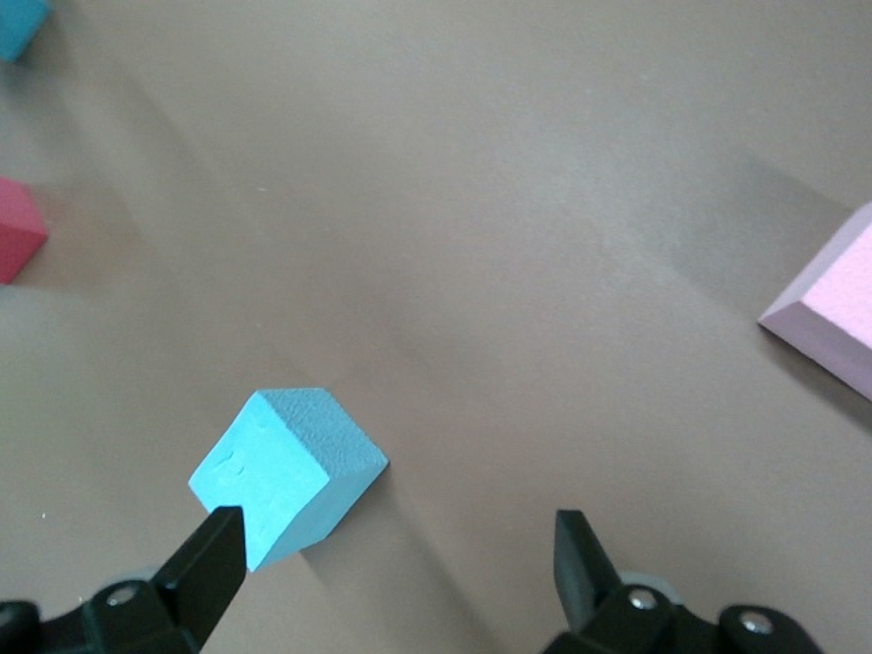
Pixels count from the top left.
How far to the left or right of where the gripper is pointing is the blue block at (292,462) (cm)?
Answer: Just about 5.7 cm left.
